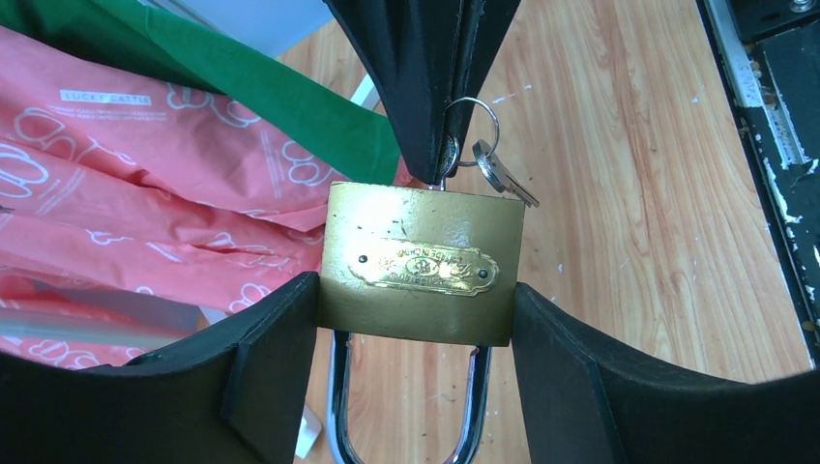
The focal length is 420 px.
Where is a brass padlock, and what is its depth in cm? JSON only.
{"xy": [420, 258], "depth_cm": 13.7}
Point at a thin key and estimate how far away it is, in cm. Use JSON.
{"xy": [502, 181], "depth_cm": 14.1}
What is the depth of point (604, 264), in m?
0.321
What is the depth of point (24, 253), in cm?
30.4
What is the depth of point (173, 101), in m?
0.263
